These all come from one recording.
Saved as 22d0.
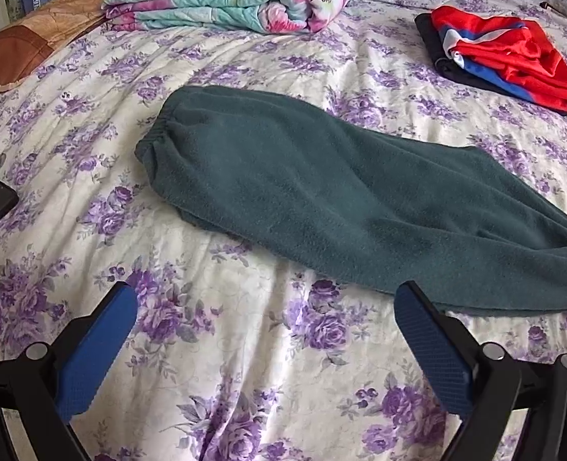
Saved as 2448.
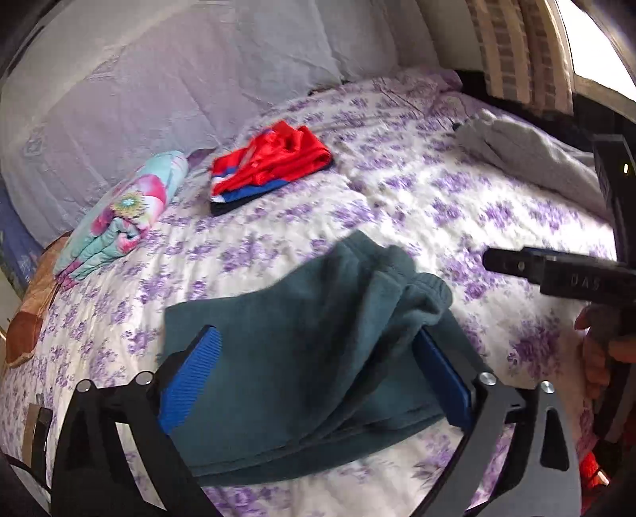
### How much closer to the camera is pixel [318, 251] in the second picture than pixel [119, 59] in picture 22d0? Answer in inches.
3.4 in

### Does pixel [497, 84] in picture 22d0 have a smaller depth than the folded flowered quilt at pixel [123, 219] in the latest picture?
yes

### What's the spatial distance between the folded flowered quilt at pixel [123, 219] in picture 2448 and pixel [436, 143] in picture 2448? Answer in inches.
roughly 27.3 in

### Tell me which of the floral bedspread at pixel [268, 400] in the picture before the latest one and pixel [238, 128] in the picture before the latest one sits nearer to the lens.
the floral bedspread at pixel [268, 400] in the picture before the latest one

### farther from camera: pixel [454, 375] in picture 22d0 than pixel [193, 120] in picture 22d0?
no

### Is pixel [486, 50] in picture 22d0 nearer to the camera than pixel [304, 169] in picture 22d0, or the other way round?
pixel [304, 169] in picture 22d0

